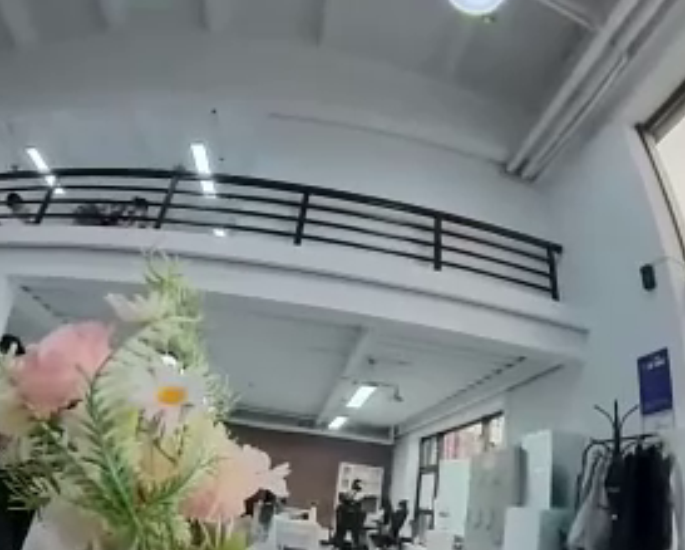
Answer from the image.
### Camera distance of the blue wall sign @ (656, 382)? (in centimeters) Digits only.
227.5

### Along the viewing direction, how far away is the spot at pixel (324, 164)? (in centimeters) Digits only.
423.1

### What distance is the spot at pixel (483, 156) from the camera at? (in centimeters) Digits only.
456.6

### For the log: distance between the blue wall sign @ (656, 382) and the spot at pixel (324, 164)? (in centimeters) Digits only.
362.1

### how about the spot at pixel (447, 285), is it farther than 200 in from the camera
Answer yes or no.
no

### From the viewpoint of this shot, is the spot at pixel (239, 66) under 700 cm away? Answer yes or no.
yes

